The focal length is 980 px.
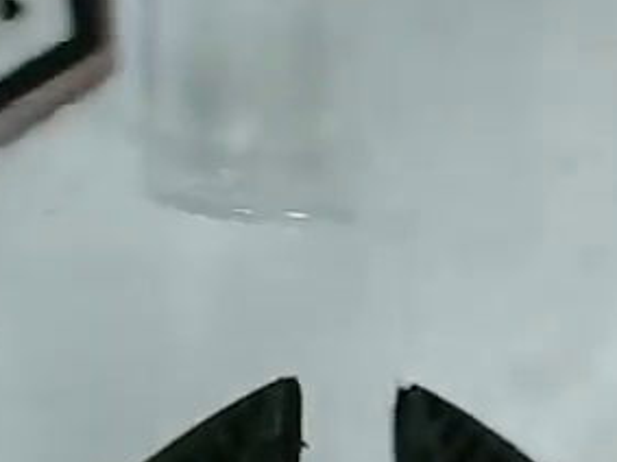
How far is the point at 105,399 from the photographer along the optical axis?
21.9cm

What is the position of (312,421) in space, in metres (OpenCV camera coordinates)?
(0.001, 0.043, 0.218)

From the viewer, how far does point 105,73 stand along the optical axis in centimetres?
21.2

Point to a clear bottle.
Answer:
[225,31]

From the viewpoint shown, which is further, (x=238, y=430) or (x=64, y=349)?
(x=64, y=349)

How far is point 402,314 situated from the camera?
0.21 m

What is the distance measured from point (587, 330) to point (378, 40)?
7.8 centimetres

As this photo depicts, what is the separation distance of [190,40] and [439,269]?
0.07m

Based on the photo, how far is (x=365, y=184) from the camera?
0.700 ft

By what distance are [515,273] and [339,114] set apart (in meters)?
0.05

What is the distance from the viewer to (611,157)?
211 mm

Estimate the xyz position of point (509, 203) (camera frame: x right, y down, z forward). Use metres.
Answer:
(0.044, -0.006, 0.212)

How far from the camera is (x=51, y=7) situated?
0.21 m

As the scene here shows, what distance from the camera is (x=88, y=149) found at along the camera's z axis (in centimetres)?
21.4

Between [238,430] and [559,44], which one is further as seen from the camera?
[559,44]

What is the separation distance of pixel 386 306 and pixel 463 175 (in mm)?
33

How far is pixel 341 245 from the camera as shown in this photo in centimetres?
21.5
